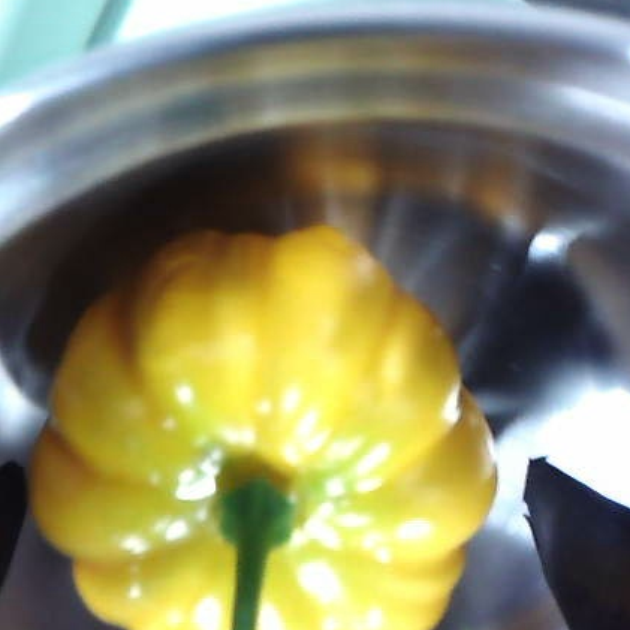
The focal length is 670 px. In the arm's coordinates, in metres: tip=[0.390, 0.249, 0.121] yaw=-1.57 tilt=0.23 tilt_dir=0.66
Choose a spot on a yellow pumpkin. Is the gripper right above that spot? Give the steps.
Yellow pumpkin: at (262, 398)
Spot straight below the gripper: (279, 483)
Offset right in the picture ≈ 0.001 m
Offset up in the picture ≈ 0.025 m
Picture right, in the arm's axes = (cos(yaw), sin(yaw)) = (cos(-1.57), sin(-1.57)) = (0.001, -1.000)
Picture up, in the arm's axes = (-sin(yaw), cos(yaw)) = (1.000, 0.001)
Move = offset right × picture right + offset up × picture up = 0.001 × (0.001, -1.000) + 0.025 × (1.000, 0.001) = (0.025, -0.001) m
Goal = tip + move = (0.390, 0.249) + (0.025, -0.001) = (0.415, 0.248) m
Length of the move = √(0.025² + (-0.001)²) = 0.025 m
Lined up (within 0.02 m)? 0.025 ≥ 0.02, so no
